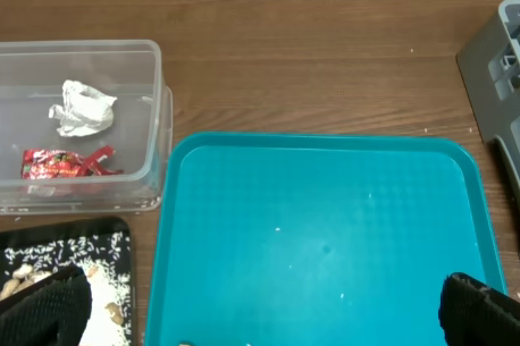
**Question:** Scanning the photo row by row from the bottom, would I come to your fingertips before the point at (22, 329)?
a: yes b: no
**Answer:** b

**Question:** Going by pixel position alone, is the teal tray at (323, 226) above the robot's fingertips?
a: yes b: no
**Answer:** a

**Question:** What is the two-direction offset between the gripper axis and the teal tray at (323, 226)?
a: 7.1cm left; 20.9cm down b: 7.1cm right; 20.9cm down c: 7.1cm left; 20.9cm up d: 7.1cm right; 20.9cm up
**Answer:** b

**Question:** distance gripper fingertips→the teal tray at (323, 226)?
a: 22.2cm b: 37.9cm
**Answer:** b

